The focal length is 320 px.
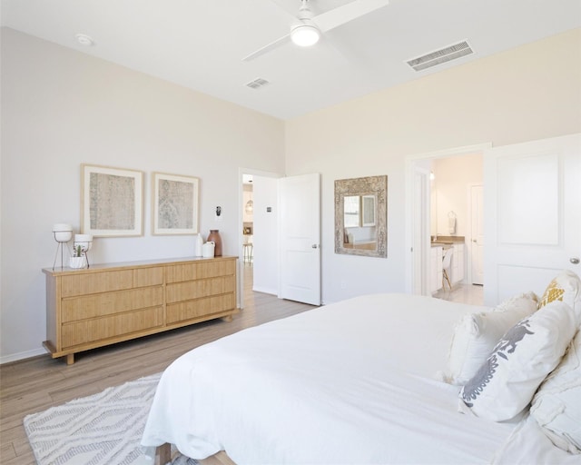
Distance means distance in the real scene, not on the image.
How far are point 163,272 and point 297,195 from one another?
8.24ft

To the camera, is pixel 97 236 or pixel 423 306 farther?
pixel 97 236

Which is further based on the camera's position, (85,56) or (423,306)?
(85,56)

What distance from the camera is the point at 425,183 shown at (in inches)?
187

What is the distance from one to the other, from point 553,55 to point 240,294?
4.53m

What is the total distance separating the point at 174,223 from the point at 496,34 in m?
3.96

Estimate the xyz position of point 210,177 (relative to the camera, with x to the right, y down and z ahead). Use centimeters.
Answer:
(-112, -77, 444)

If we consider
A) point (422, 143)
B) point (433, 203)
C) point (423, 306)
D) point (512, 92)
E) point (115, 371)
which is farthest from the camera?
point (433, 203)

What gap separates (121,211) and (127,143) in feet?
2.55

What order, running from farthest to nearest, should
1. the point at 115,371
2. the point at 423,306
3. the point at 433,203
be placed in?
the point at 433,203
the point at 115,371
the point at 423,306

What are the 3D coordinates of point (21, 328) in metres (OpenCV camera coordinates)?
(-2.52, 0.90, 2.98)

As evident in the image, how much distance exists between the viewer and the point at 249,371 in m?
1.25

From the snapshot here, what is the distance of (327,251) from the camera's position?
4930 mm

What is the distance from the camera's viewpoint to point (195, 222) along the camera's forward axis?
4270 mm

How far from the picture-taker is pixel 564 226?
9.18 feet

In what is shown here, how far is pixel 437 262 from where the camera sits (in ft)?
17.7

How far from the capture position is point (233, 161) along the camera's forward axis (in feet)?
15.5

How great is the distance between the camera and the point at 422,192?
4711 mm

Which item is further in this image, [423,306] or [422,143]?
[422,143]

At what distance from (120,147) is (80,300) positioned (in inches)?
67.7

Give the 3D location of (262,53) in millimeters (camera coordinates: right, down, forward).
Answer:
(-228, -1476, 2619)

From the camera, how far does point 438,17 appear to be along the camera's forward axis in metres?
2.71

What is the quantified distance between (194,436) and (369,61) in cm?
366
